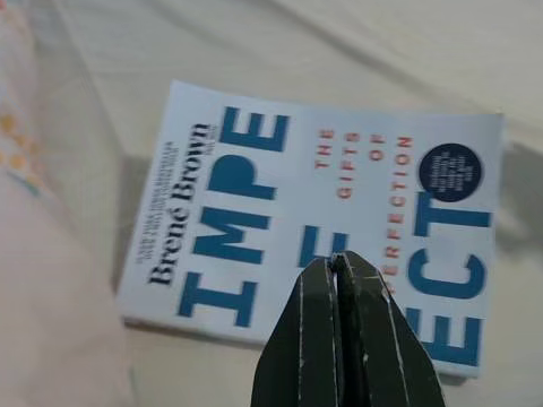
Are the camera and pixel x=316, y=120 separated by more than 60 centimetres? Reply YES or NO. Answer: NO
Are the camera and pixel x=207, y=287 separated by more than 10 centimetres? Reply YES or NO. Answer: YES
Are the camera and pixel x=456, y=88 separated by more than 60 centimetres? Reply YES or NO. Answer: NO
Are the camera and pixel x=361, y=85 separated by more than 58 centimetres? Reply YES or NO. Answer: NO
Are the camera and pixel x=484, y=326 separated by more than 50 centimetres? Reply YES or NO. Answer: NO
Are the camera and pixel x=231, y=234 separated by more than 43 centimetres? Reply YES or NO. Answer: NO
